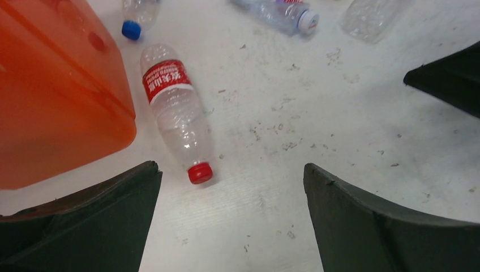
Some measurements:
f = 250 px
Input: Cropping steadily from the right border, which object starts losing pixels first: the white cap at <311, 17> or the blue-capped bottle at <142, 16>?
Output: The white cap.
Input: From the camera's view, to catch the blue-capped bottle at <142, 16> before it topples sideways into the white cap at <311, 17>, put the support on its left or right side?
Output: Right.
